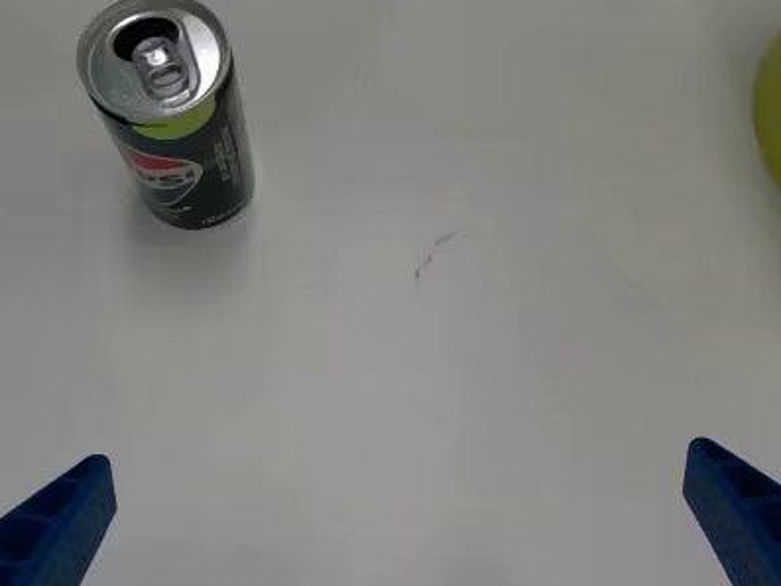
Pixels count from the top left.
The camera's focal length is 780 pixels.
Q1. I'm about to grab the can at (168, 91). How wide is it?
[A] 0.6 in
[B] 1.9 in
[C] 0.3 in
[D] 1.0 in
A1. [B]

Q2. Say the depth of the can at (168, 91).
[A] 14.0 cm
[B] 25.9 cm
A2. [B]

